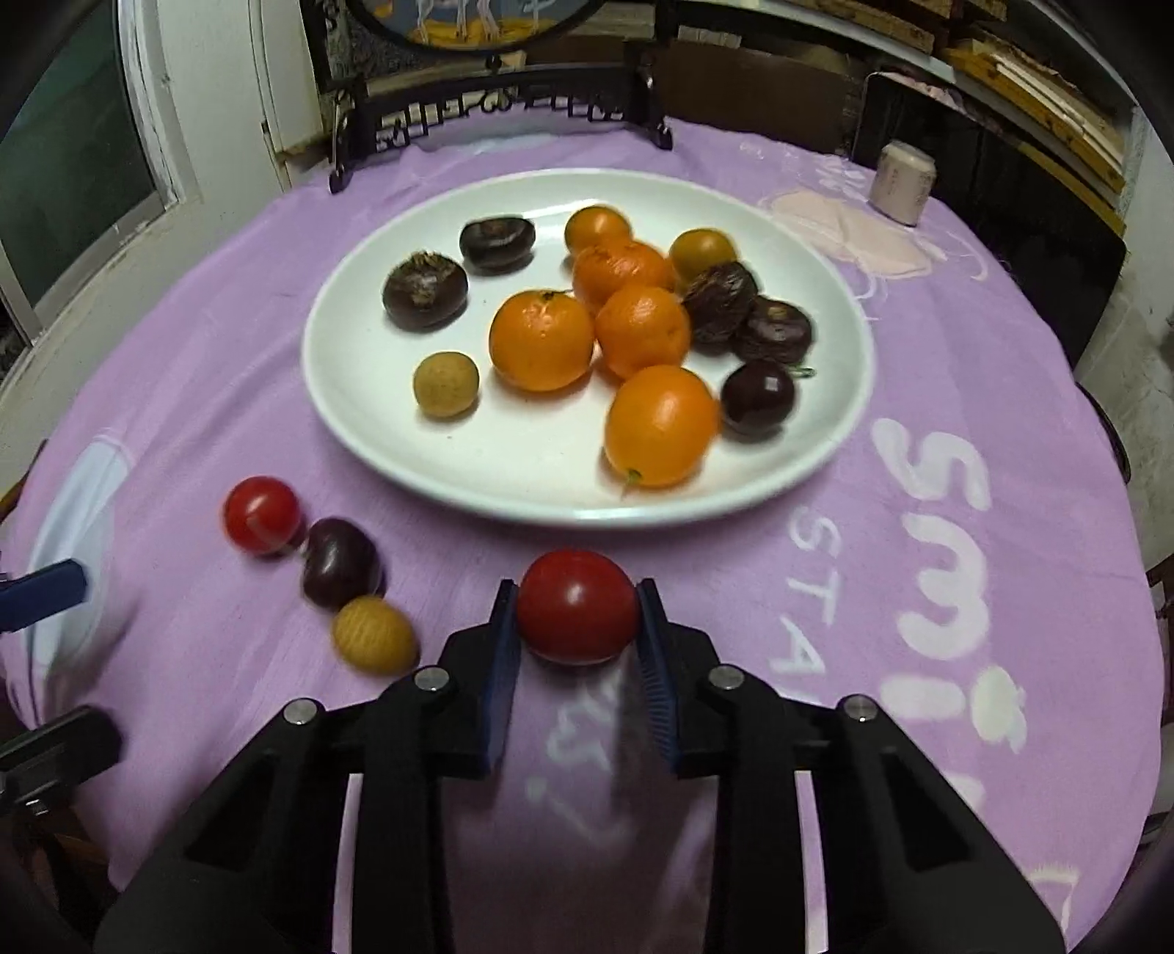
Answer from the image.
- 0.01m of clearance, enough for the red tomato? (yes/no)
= no
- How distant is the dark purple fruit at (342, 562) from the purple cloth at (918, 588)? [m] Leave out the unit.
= 0.199
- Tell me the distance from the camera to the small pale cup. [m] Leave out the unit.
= 0.301
